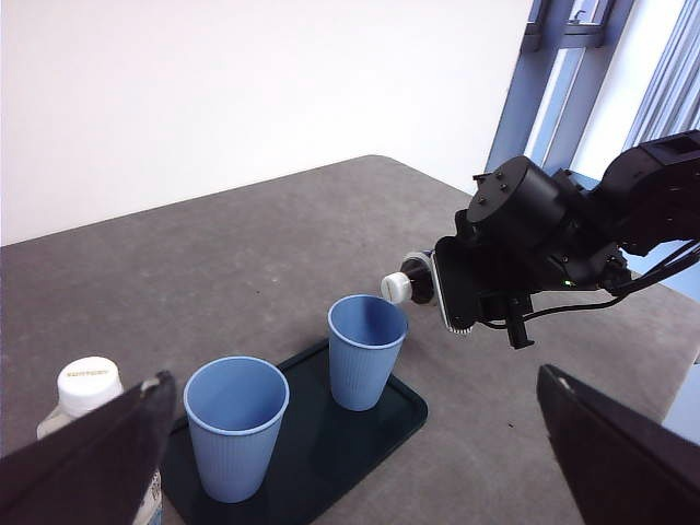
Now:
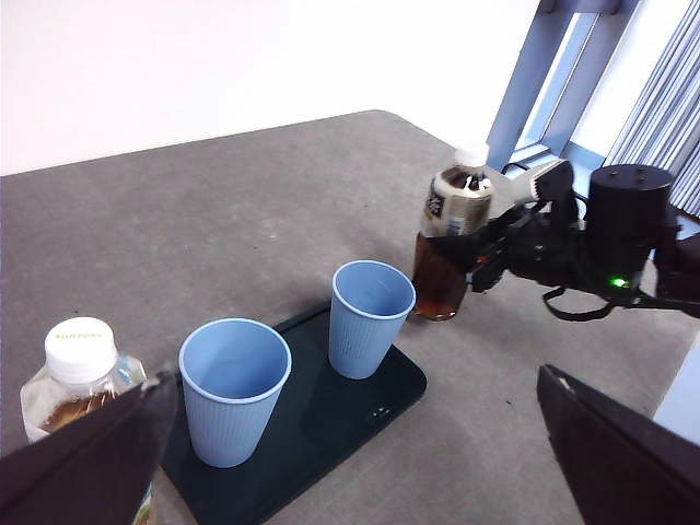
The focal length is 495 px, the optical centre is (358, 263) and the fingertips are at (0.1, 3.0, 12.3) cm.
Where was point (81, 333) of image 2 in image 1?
[89, 370]
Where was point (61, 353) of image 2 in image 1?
[72, 389]
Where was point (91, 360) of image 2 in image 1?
[98, 393]
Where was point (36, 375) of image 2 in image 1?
[51, 414]
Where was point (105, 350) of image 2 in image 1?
[111, 384]
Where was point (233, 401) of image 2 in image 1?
[235, 433]
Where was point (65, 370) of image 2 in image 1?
[75, 404]
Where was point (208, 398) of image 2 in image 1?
[212, 432]
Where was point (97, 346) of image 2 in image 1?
[104, 381]
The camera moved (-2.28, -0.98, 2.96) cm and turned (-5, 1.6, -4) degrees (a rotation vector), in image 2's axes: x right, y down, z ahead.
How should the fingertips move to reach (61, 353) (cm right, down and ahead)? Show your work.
In image 1: (72, 389)
Lens distortion: small
Corrected for the turn = (72, 389) rotated by (5, -1.6, 4) degrees = (52, 325)
Disparity in y = 325 − 353 = -28 px
Pixels from centre = 325 − 263 = 62 px
Depth = (focal length × move down − pixels from centre × move ahead) ÷ disparity = (495 × (-0.98) − 62 × 2.96) ÷ (-28) = (-485.1 − 183.52) ÷ (-28) = -668.62 ÷ (-28) = 23.9 cm
Right of the camera = (x − centre x) × depth ÷ focal length = (61 − 358) × 23.9 ÷ 495 = -14.3 cm
Down from the camera = (y − centre y) × depth ÷ focal length = (353 − 263) × 23.9 ÷ 495 = 4.3 cm
From the fingertips = (right, down, depth) − fingertips = (-14.3, 4.3, 23.9) − (0.1, 3.0, 12.3) = (-14.4, 1.3, 11.6) cm
Would the fingertips close on that exact spot? no
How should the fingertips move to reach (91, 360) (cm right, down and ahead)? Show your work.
In image 1: (98, 393)
Lens distortion: small
Corrected for the turn = (98, 393) rotated by (5, -1.6, 4) degrees = (78, 331)
Disparity in y = 331 − 360 = -29 px
Pixels from centre = 331 − 263 = 68 px
Depth = (focal length × move down − pixels from centre × move ahead) ÷ disparity = (495 × (-0.98) − 68 × 2.96) ÷ (-29) = (-485.1 − 201.28) ÷ (-29) = -686.38 ÷ (-29) = 23.7 cm
Right of the camera = (x − centre x) × depth ÷ focal length = (91 − 358) × 23.7 ÷ 495 = -12.8 cm
Down from the camera = (y − centre y) × depth ÷ focal length = (360 − 263) × 23.7 ÷ 495 = 4.6 cm
From the fingertips = (right, down, depth) − fingertips = (-12.8, 4.6, 23.7) − (0.1, 3.0, 12.3) = (-12.9, 1.6, 11.4) cm
Would the fingertips close on that exact spot? no
